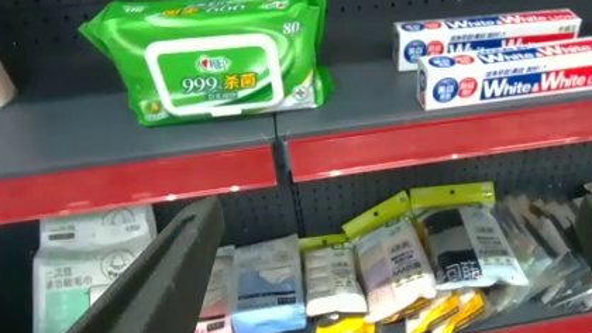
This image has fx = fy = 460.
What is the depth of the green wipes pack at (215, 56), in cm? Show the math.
Real size ~ 18.1 cm
Edge pixels: (116, 65), (317, 47)
Apparent size = sqrt((317 - 116)**2 + (65 - 47)**2) = 202 px
Depth = focal length * real size / apparent size = 460 * 18.1 / 202 = 41.2 cm
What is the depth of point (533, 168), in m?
0.90
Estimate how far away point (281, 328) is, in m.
0.74
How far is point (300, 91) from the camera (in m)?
0.45
